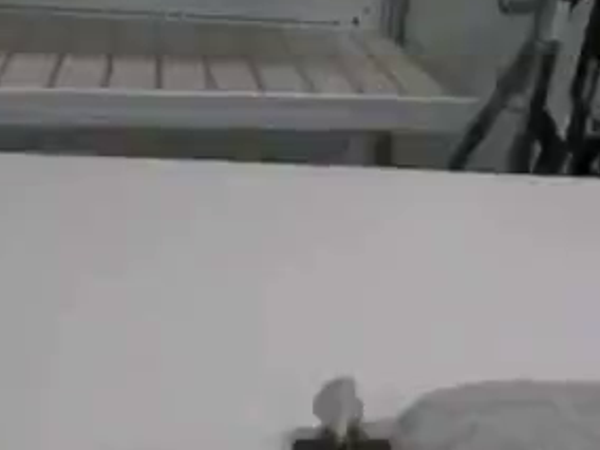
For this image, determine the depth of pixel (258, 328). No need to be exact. 291 millimetres
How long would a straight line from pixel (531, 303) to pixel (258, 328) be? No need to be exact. 133 millimetres
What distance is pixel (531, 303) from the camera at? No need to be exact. 329 millimetres
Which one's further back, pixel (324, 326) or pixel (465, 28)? pixel (465, 28)
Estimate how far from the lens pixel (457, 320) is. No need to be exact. 310 millimetres
